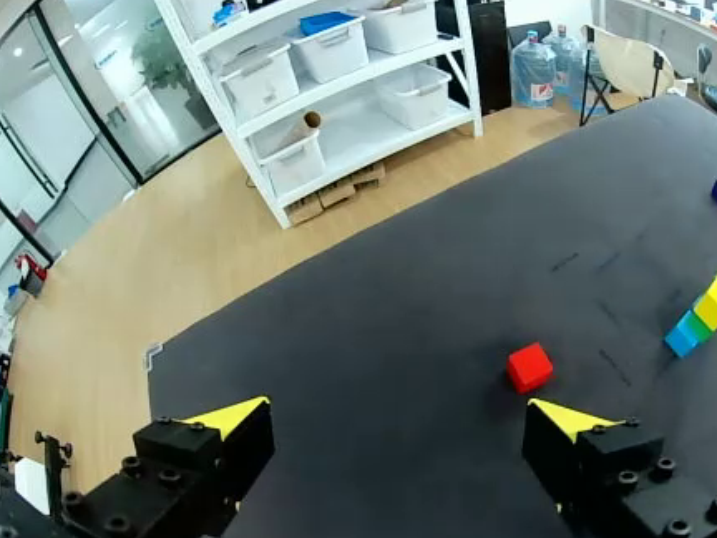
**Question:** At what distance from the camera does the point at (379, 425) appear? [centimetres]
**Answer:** about 29.7 cm

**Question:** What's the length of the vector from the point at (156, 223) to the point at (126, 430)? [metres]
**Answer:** about 1.403 m

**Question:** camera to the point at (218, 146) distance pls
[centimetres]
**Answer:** about 249.8 cm

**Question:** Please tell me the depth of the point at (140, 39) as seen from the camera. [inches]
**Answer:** about 73.2 in

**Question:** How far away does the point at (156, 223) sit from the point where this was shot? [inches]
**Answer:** about 82.5 in

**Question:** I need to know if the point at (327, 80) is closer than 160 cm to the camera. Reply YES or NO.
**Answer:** YES

